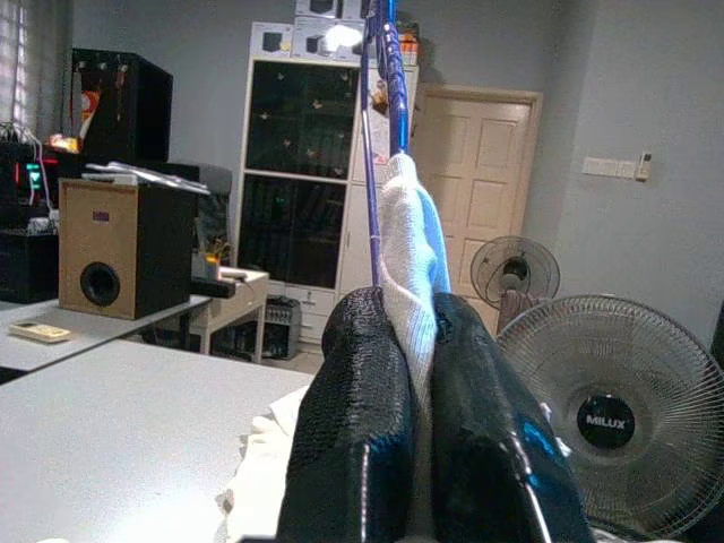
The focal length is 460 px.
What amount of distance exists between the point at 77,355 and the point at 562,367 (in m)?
0.974

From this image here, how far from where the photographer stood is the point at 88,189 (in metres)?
1.159

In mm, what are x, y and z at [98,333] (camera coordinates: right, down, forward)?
(-622, 140, 1062)

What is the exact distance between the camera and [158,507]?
524mm

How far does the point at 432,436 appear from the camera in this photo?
65 mm

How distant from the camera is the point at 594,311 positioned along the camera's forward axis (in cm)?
90.5

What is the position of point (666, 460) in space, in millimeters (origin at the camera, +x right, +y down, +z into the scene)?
(550, 344, 835)

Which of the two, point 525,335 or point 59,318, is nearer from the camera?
point 525,335

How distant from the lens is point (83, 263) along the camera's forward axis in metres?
1.185

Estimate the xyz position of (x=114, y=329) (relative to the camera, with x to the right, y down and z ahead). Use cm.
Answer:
(-60.6, 13.7, 110.1)

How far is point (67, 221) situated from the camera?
1183 mm

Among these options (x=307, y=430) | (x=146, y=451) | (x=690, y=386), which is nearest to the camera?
(x=307, y=430)

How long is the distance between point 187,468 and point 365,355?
2.074 feet

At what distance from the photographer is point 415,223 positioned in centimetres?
8.2

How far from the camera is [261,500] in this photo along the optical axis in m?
0.527

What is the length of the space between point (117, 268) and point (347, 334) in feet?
4.145

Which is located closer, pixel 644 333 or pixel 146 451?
pixel 146 451

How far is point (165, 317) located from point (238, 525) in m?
0.900

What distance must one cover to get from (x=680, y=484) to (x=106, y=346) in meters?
1.174

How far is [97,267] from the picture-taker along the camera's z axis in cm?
117.5

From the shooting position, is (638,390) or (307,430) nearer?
(307,430)

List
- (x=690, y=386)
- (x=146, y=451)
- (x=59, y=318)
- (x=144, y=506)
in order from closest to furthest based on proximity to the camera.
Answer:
(x=144, y=506) → (x=146, y=451) → (x=690, y=386) → (x=59, y=318)

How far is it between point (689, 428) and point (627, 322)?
8.25 inches
